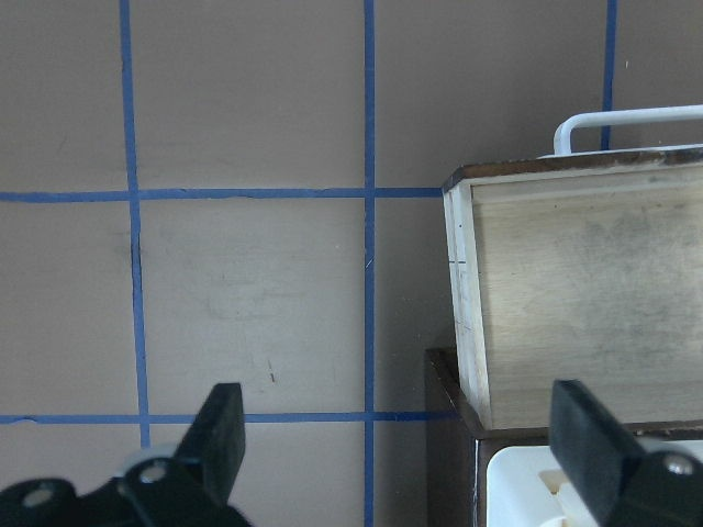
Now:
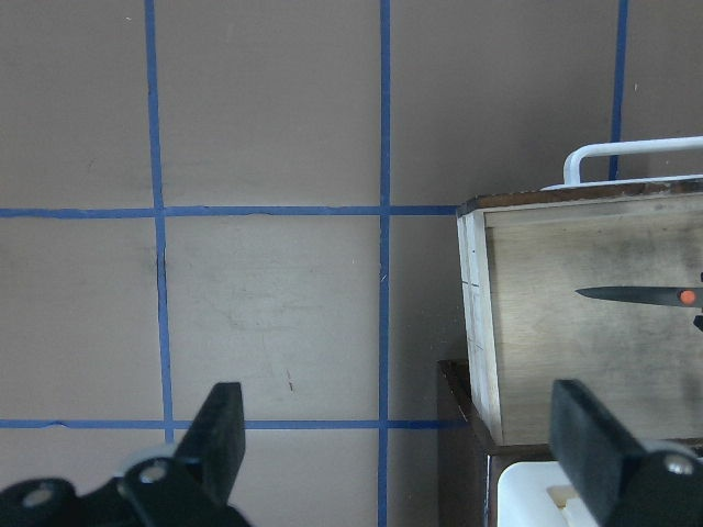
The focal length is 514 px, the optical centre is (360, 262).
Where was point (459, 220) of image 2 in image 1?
[446, 196]
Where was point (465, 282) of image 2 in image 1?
[452, 262]
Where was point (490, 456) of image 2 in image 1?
[478, 440]
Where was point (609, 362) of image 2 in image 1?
[603, 345]
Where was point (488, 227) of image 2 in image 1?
[476, 203]
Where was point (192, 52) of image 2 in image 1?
[168, 27]
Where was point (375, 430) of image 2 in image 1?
[360, 423]
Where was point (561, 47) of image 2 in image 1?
[550, 24]
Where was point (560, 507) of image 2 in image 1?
[553, 493]
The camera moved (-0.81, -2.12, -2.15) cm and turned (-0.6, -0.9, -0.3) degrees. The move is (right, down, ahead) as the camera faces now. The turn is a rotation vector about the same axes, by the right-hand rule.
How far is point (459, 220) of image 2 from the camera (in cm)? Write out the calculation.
Same point in image 1: (446, 196)
Lens distortion: small
With the camera's turn undone = (446, 196) rotated by (0.6, 0.9, 0.3) degrees = (455, 191)
Parallax in y = 191 - 220 = -29 px
Pixels from centre = 191 - 262 = -71 px
Depth = (focal length * move down - pixels from centre * move ahead) / parallax = (514 * (-2.12) - (-71) * (-2.15)) / (-29) = (-1089.68 - 152.65) / (-29) = -1242.33 / (-29) = 42.8 cm
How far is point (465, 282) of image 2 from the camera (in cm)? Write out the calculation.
Same point in image 1: (452, 262)
Lens distortion: small
With the camera's turn undone = (452, 262) rotated by (0.6, 0.9, 0.3) degrees = (460, 257)
Parallax in y = 257 - 282 = -25 px
Pixels from centre = 257 - 262 = -5 px
Depth = (focal length * move down - pixels from centre * move ahead) / parallax = (514 * (-2.12) - (-5) * (-2.15)) / (-25) = (-1089.68 - 10.75) / (-25) = -1100.43 / (-25) = 44.0 cm
